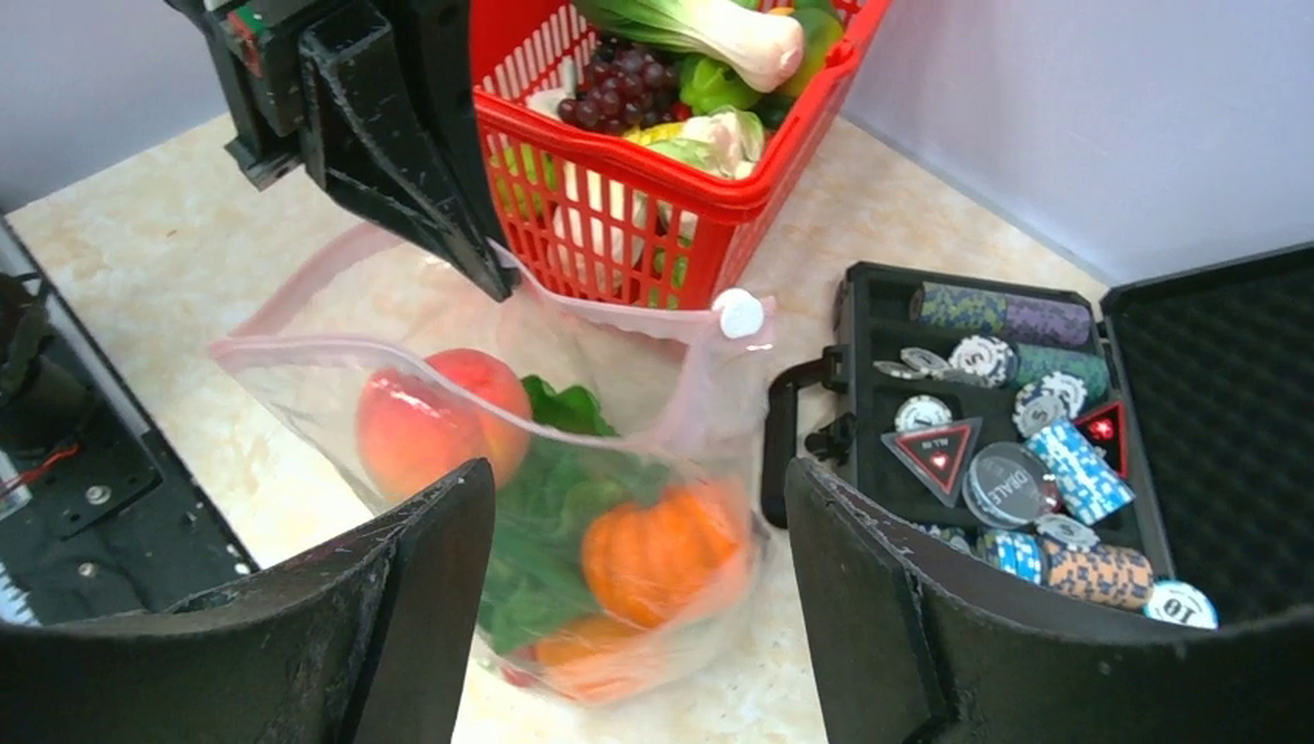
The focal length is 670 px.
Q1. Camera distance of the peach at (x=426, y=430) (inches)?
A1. ~9.9in.

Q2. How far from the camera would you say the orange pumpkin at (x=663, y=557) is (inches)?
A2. ~11.1in.

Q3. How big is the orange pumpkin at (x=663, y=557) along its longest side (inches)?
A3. ~2.9in.

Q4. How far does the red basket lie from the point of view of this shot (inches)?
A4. ~24.1in.

